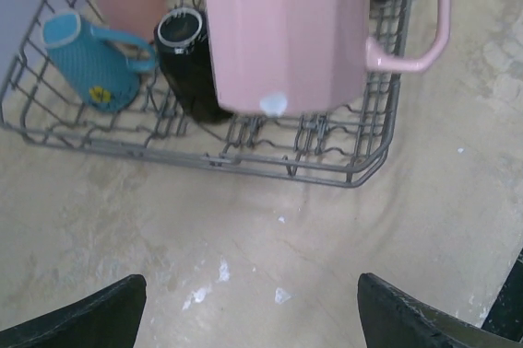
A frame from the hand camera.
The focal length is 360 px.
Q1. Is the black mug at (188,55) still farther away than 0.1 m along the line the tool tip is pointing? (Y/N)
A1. Y

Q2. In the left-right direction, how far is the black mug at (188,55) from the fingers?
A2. 0.071 m left

